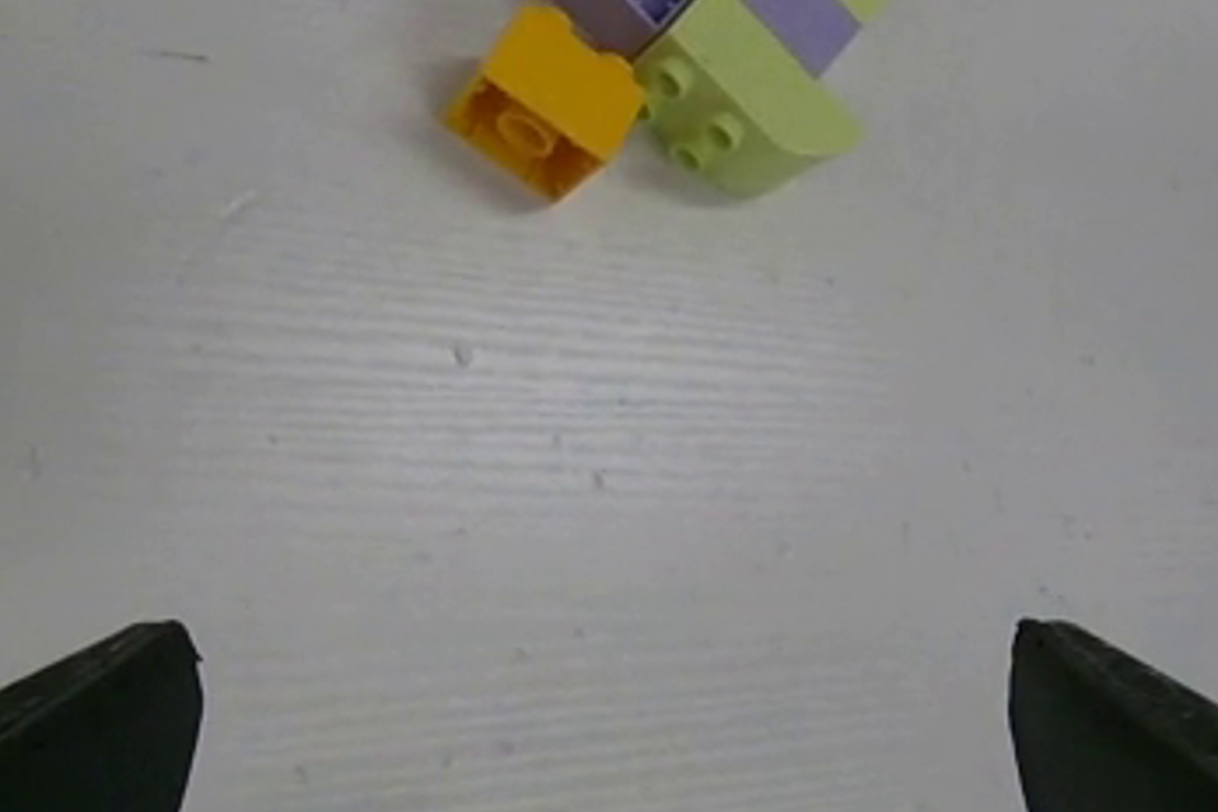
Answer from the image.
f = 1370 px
> Taking error as where the robot ended minus where it should be, in image x increasing rightward: if it should be at the yellow lego seen at x=547, y=106 but ended at the pale green lego seen at x=743, y=117, is the error negative or positive?
Positive
> Were the pale green lego seen at x=743, y=117 and the yellow lego seen at x=547, y=106 swapped, would the camera then see the pale green lego seen at x=743, y=117 to the left or right of the yellow lego seen at x=547, y=106?
Left
